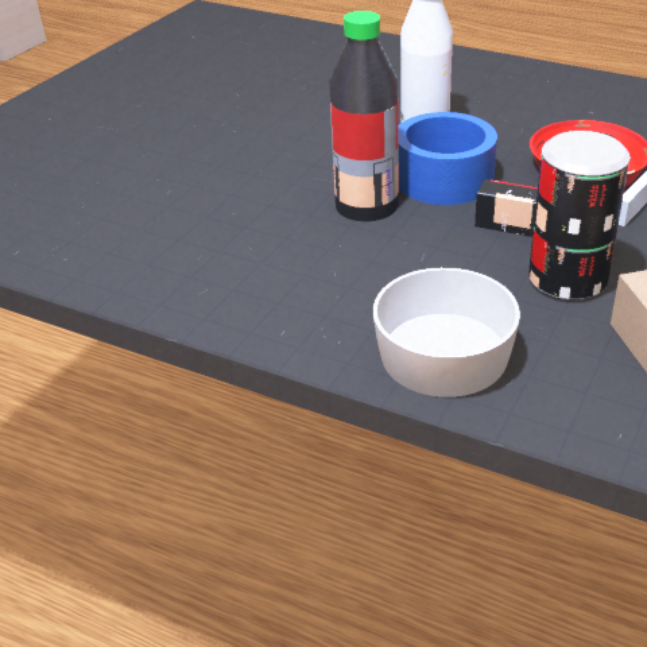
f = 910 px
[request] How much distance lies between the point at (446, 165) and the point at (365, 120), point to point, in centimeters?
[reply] 9.7 cm.
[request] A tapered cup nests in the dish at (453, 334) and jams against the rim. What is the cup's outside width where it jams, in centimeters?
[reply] 10.1 cm.
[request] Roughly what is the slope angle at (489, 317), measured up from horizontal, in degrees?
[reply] 80 deg.
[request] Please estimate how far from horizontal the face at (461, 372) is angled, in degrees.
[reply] 83 deg.
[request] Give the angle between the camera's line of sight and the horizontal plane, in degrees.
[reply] 38 deg.
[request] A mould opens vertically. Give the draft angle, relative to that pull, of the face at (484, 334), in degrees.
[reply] 89 deg.
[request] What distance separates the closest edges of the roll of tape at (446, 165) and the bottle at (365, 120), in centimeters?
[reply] 1.1 cm.
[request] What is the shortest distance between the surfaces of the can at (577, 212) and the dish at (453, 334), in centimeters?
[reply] 5.7 cm.
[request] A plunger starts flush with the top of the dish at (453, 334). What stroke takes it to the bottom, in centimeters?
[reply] 3.9 cm.
